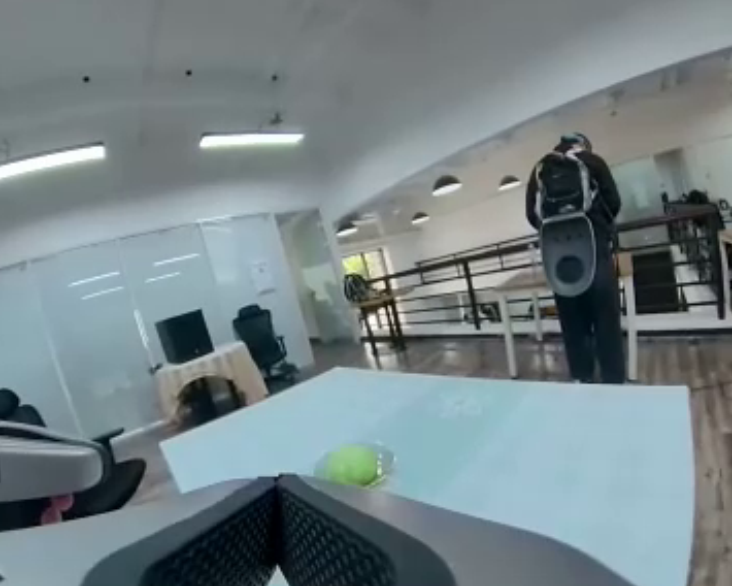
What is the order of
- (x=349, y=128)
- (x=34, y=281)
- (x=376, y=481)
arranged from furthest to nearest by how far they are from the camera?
1. (x=349, y=128)
2. (x=34, y=281)
3. (x=376, y=481)

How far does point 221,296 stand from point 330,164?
2.454 m

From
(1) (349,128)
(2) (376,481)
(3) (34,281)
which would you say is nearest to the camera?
(2) (376,481)

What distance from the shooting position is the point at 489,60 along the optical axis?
2.637 metres

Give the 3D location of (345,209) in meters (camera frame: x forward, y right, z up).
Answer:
(4.479, -0.274, 1.208)

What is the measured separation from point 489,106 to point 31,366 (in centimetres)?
532.8

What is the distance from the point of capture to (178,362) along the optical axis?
8.037ft

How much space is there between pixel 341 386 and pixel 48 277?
3.498 m

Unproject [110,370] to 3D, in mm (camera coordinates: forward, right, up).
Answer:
(2550, -2703, -812)

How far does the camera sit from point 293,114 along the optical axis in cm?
373.3

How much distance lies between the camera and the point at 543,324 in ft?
10.157

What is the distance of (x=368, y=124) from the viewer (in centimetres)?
375.8

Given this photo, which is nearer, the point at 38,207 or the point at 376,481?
the point at 376,481

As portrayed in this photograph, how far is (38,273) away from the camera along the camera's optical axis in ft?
7.149

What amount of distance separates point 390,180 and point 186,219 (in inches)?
99.38

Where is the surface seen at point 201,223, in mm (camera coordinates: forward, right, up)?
(3388, -1955, 878)

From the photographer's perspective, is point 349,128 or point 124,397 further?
point 349,128

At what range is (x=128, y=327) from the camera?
9.002 ft

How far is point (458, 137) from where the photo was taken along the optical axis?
311.4 cm

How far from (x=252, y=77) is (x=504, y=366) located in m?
3.774

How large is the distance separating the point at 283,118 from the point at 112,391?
3.938 metres

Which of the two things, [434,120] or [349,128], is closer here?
[434,120]

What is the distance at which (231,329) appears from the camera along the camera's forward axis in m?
3.455
